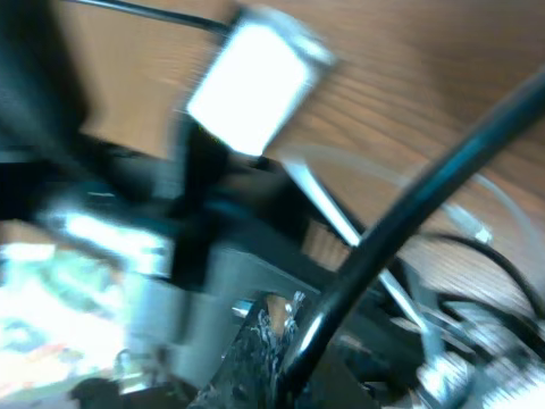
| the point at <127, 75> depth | 836 mm. |
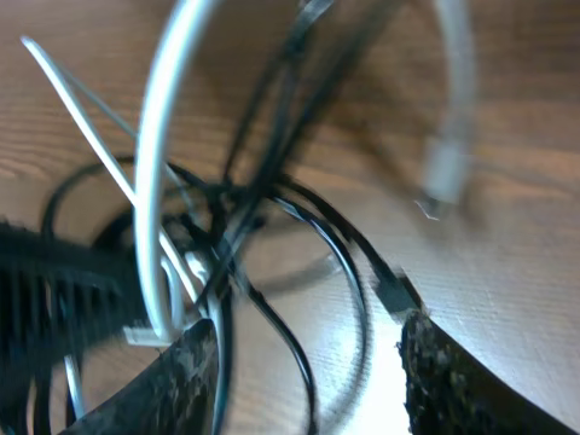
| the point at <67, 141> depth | 391 mm. |
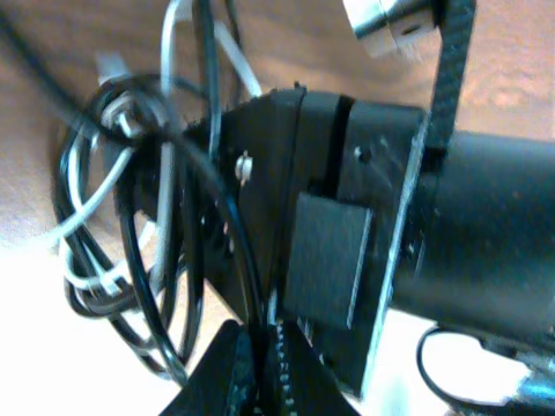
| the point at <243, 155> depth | 90 mm. |
